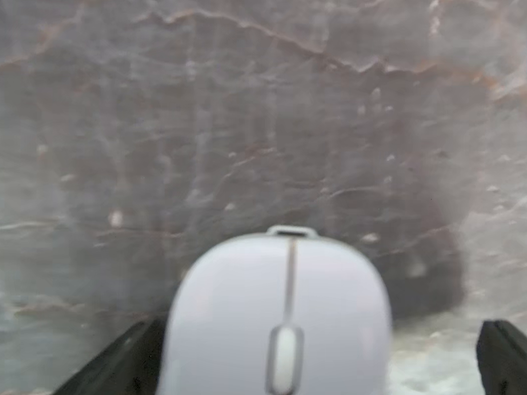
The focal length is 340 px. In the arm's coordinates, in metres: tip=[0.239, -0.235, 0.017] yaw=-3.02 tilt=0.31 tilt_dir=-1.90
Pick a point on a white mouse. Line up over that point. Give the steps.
White mouse: at (280, 320)
Where the gripper would land: (313, 343)
Offset right in the picture: about -0.009 m
Offset up in the picture: about 0.015 m
Picture right, in the arm's axes = (cos(yaw), sin(yaw)) = (cos(-3.02), sin(-3.02)) = (-0.993, -0.121)
Picture up, in the arm's axes = (-sin(yaw), cos(yaw)) = (0.121, -0.993)
Move = offset right * picture right + offset up * picture up = -0.009 * (-0.993, -0.121) + 0.015 * (0.121, -0.993) = (0.011, -0.014) m
Target = tip + move = (0.239, -0.235) + (0.011, -0.014) = (0.250, -0.249) m
Distance to move = sqrt(0.011^2 + (-0.014)^2) = 0.018 m
Lined up to begin with (within 0.02 m)? 0.018 < 0.02, so yes
